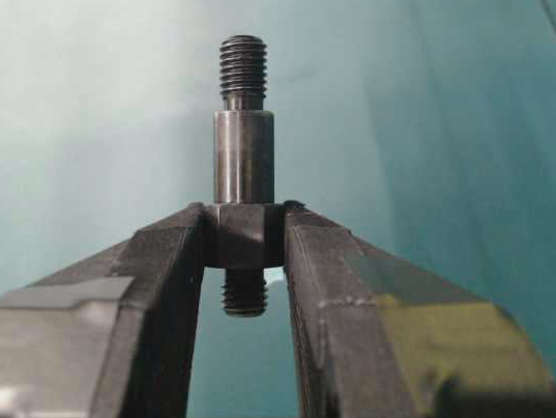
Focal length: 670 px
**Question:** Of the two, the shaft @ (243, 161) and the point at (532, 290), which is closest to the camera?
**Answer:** the shaft @ (243, 161)

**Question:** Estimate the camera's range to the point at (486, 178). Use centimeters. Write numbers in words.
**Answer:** twenty-eight centimetres

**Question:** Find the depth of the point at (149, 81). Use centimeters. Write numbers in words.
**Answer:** thirty-one centimetres

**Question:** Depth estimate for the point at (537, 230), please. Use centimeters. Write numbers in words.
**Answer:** twenty-seven centimetres

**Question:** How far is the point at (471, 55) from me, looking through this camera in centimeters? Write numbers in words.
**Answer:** thirty centimetres

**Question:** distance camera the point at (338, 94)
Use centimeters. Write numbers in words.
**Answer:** thirty centimetres

